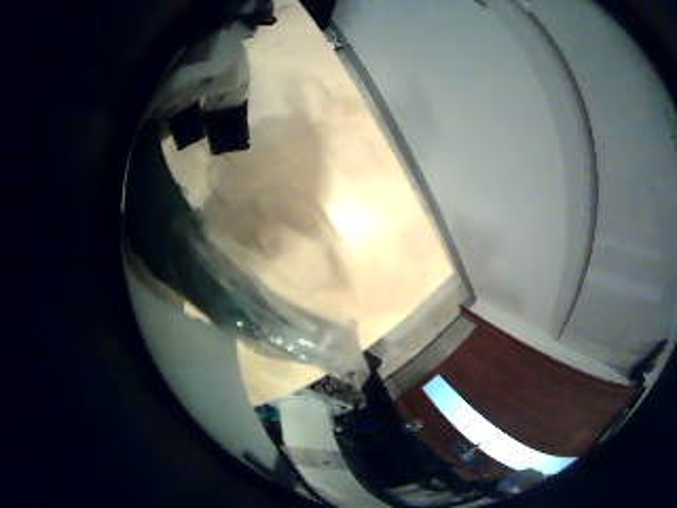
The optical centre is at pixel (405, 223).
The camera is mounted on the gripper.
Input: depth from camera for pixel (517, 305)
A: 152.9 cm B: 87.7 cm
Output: B
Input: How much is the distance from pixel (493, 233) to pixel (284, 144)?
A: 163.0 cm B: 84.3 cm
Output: B
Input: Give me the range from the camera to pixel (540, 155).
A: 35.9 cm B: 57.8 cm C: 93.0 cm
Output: A
